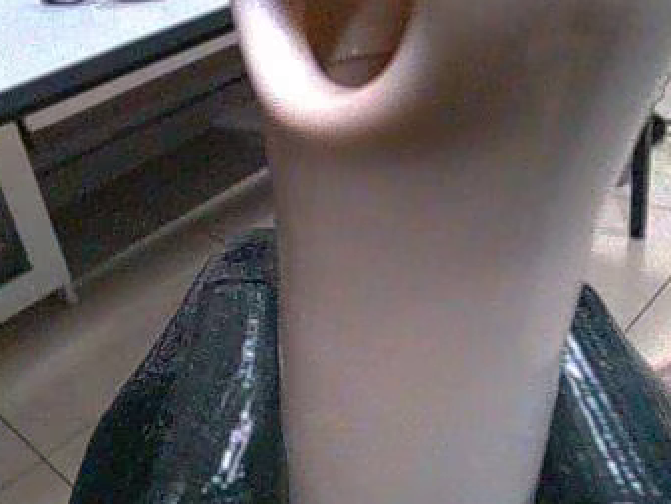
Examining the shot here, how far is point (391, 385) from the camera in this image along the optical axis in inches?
2.26

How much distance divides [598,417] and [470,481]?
11 mm

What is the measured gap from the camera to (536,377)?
0.059 m

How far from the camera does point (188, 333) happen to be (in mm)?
68

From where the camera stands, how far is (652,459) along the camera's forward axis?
5.9cm

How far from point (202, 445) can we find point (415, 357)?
16mm

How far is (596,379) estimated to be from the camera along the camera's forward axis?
64 mm

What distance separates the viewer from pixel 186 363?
6.4cm

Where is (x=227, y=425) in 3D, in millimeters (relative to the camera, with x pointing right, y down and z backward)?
(-8, 12, -59)

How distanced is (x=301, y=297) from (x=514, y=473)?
2.1 cm

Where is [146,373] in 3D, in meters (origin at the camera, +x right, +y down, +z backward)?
(-0.015, 0.010, -0.066)

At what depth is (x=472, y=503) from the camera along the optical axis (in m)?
0.061

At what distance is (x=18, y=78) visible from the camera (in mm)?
538

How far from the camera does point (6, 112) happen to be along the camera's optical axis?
1.718 feet

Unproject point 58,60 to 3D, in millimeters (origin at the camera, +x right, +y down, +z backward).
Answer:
(-196, -135, -556)
